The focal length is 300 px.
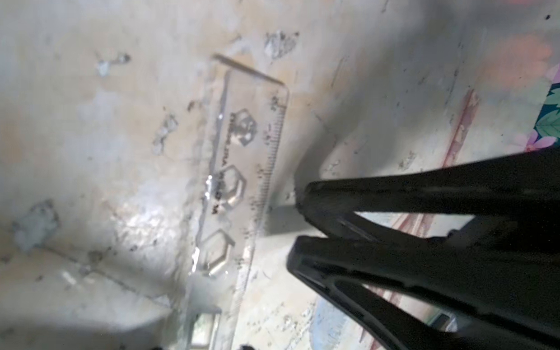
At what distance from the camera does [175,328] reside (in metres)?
0.086

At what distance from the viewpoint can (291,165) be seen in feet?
0.359

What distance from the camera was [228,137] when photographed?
83 mm

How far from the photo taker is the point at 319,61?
106 mm

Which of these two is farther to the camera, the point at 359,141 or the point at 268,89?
the point at 359,141

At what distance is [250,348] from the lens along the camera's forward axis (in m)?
0.089

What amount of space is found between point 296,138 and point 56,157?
0.243ft

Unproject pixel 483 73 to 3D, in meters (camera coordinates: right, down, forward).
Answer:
(0.138, -0.066, 0.259)

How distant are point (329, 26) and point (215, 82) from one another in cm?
4.8

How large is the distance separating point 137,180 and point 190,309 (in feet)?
0.151

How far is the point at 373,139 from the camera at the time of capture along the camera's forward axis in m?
0.153

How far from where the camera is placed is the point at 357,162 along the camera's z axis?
0.146 m

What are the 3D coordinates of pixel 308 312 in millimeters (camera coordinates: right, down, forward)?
(13, 65, 156)

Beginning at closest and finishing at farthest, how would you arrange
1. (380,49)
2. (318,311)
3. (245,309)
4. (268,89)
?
(268,89) < (245,309) < (380,49) < (318,311)

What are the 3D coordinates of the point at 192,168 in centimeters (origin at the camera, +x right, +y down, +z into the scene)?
(-2.3, -0.1, 7.6)

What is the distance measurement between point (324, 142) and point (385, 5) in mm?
52

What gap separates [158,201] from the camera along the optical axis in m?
0.070

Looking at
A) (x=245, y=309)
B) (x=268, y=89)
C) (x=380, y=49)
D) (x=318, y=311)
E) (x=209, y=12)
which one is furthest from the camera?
(x=318, y=311)

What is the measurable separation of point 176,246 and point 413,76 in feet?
0.459

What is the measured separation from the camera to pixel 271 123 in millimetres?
95

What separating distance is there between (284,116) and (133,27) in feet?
0.173

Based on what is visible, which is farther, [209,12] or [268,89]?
[268,89]

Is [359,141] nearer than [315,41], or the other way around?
[315,41]
